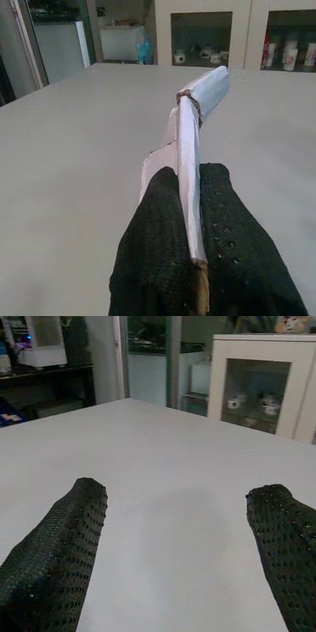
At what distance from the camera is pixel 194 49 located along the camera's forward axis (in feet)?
3.553

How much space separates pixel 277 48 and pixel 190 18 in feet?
1.148

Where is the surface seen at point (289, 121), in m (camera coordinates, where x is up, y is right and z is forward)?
(0.051, 0.187, 0.382)

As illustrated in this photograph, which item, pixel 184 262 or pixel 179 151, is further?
pixel 179 151

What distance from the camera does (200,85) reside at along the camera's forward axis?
0.104m

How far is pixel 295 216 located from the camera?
0.226 m

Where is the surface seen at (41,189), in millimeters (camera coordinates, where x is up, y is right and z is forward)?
(-33, -125, 292)

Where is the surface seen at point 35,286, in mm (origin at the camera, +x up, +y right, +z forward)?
(-90, -85, 190)

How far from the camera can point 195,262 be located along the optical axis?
6.1 centimetres

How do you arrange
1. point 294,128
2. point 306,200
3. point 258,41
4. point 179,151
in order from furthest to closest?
point 258,41 → point 294,128 → point 306,200 → point 179,151

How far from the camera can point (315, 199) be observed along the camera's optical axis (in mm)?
242

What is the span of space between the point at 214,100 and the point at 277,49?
1068 mm

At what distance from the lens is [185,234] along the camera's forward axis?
0.208 ft

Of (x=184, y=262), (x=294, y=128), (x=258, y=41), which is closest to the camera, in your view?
(x=184, y=262)

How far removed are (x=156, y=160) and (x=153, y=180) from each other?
2.9cm

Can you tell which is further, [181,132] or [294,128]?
[294,128]

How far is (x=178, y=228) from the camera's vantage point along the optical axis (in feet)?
0.209

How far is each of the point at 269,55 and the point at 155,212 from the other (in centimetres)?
111.2

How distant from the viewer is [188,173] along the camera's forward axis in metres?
0.077

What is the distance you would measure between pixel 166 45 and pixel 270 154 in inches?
34.43

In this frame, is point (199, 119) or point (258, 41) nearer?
point (199, 119)

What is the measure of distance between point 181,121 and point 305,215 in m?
0.189

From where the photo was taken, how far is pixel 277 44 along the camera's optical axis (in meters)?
0.997
